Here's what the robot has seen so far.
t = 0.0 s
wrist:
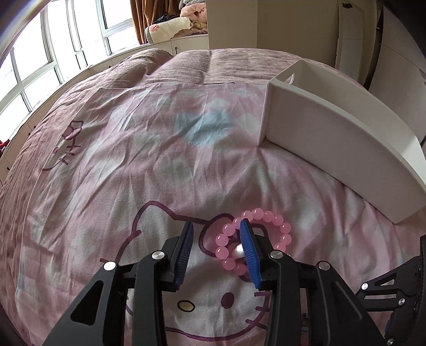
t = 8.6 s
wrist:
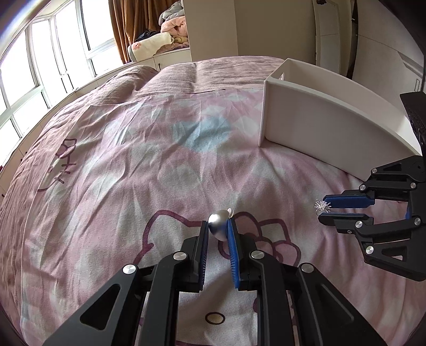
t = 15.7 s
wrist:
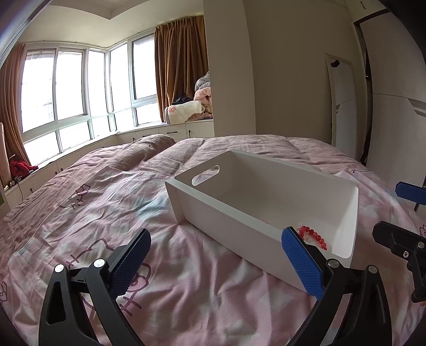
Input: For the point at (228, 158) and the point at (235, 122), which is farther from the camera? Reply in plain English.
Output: Looking at the point at (228, 158) and the point at (235, 122), the one further back is the point at (235, 122).
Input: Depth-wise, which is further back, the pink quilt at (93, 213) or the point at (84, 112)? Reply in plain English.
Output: Between the pink quilt at (93, 213) and the point at (84, 112), the greater distance from the camera belongs to the point at (84, 112).
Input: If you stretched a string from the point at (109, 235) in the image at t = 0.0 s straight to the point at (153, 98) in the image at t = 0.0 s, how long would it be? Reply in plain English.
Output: The real-world distance between the point at (109, 235) in the image at t = 0.0 s and the point at (153, 98) in the image at t = 0.0 s is approximately 25.0 centimeters.
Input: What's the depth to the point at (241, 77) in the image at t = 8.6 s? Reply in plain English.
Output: Measured from the camera, the point at (241, 77) in the image at t = 8.6 s is 41.6 centimeters away.
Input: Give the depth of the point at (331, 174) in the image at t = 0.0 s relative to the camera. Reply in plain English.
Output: Relative to the camera, the point at (331, 174) in the image at t = 0.0 s sits at a depth of 18.9 centimeters.
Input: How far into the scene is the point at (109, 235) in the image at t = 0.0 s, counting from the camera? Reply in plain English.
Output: The point at (109, 235) in the image at t = 0.0 s is at a depth of 13.0 centimeters.
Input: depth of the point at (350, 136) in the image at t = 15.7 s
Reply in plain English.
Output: By my estimate, the point at (350, 136) in the image at t = 15.7 s is 128.4 centimeters from the camera.
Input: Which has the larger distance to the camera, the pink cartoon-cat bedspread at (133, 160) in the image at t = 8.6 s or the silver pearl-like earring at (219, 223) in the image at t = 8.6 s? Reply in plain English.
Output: Measured from the camera, the farther of the pink cartoon-cat bedspread at (133, 160) in the image at t = 8.6 s and the silver pearl-like earring at (219, 223) in the image at t = 8.6 s is the pink cartoon-cat bedspread.
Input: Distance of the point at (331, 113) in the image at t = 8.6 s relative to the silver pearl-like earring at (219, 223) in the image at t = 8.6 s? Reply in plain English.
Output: The real-world distance between the silver pearl-like earring at (219, 223) in the image at t = 8.6 s and the point at (331, 113) in the image at t = 8.6 s is approximately 16.7 centimeters.
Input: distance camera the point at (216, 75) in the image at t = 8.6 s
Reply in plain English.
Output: The scene depth at the point at (216, 75) in the image at t = 8.6 s is 44.3 centimeters.
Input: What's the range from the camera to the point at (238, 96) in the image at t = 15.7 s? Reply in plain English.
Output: From the lens, the point at (238, 96) in the image at t = 15.7 s is about 126.8 centimeters away.
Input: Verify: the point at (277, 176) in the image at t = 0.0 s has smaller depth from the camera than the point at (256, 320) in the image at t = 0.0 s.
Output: nope
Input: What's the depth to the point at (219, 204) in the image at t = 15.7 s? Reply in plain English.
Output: The distance between the lens and the point at (219, 204) in the image at t = 15.7 s is 20.3 centimeters.
